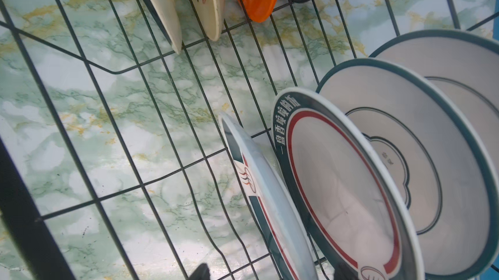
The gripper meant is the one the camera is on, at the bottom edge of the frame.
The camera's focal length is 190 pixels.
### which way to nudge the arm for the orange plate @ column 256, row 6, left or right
left

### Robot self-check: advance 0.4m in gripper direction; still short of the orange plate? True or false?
False.

